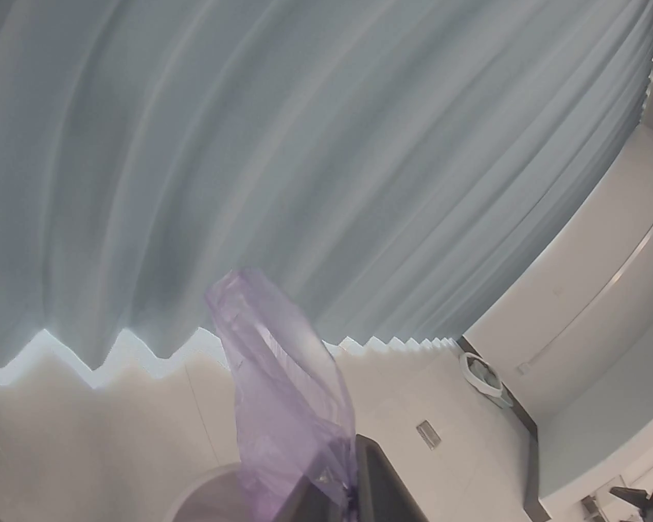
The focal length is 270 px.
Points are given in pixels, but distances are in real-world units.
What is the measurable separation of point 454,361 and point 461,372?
9.1cm

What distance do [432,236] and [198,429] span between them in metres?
0.824

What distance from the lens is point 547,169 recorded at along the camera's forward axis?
888mm

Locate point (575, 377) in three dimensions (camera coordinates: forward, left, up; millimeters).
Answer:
(1397, -1899, -817)

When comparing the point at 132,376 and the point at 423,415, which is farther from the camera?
the point at 423,415

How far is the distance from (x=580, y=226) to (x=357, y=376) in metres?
2.091

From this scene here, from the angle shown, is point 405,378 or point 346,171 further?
point 405,378

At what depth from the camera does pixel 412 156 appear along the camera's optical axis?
0.602 meters

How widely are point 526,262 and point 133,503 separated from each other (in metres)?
2.171

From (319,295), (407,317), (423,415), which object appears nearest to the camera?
(319,295)

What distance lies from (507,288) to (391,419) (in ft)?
4.894

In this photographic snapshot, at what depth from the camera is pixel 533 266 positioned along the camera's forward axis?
1.740m

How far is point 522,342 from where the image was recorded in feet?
5.600

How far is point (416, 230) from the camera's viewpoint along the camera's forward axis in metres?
0.749

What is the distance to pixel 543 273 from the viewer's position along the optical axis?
169.4 centimetres

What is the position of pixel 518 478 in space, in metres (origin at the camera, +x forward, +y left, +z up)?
(0.890, -1.010, -1.105)

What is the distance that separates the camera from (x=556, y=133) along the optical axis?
750 mm

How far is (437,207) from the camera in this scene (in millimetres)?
722

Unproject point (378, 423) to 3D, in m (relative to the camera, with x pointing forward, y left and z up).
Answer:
(0.781, -0.173, -0.542)

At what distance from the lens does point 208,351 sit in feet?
2.176

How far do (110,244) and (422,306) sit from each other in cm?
113.8

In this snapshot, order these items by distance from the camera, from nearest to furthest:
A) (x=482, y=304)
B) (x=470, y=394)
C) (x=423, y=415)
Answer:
(x=423, y=415) < (x=470, y=394) < (x=482, y=304)

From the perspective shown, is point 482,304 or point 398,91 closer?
point 398,91
